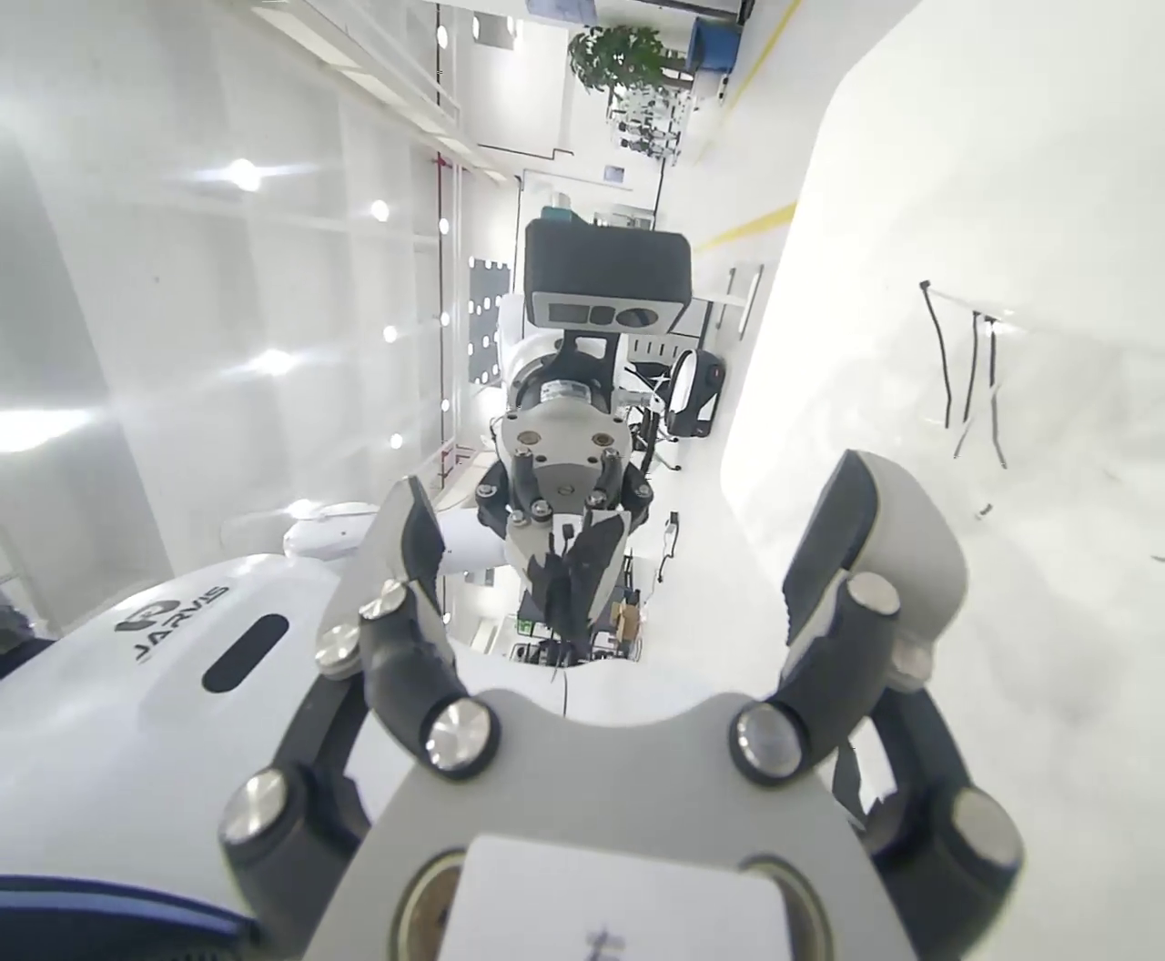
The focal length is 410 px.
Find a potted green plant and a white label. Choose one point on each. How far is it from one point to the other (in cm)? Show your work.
Potted green plant: pixel (608, 58), depth ≈ 439.6 cm
White label: pixel (528, 899), depth ≈ 4.7 cm
Gap in the image plane ≈ 428.7 cm
Depth gap = 439.6 − 4.7 = 434.9 cm
Total distance = √(gap in the image plane² + depth gap²) = √(428.7² + 434.9²) = 610.7 cm
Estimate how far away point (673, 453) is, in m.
4.255
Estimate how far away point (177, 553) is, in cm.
397.0
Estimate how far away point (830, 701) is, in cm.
6.2
